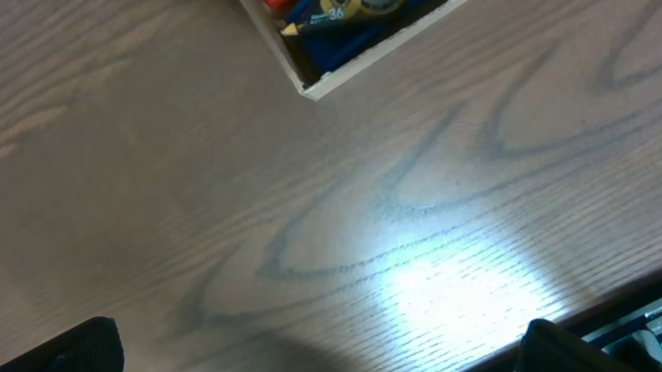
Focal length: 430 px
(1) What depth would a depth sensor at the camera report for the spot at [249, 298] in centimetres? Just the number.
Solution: 38.3
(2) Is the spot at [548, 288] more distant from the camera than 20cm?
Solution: Yep.
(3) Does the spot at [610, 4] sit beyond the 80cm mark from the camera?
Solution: Nope.
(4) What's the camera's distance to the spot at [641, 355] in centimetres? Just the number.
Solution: 33.3
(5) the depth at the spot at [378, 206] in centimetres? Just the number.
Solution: 36.3
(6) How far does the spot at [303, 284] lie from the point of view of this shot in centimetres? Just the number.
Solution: 37.8
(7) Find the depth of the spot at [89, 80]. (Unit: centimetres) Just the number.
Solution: 36.7
